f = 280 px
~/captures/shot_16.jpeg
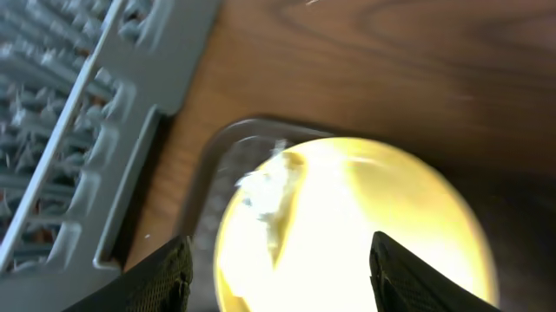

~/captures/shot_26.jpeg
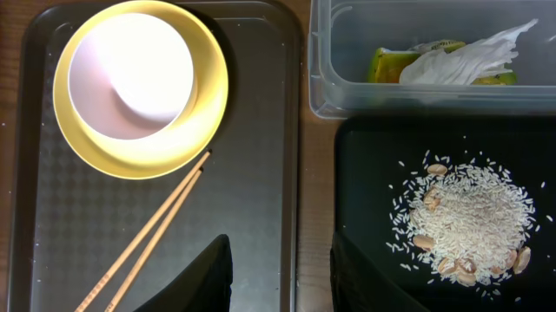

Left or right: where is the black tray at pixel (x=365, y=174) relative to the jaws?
Right.
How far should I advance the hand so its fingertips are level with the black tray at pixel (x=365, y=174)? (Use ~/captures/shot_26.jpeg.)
7.1 in.
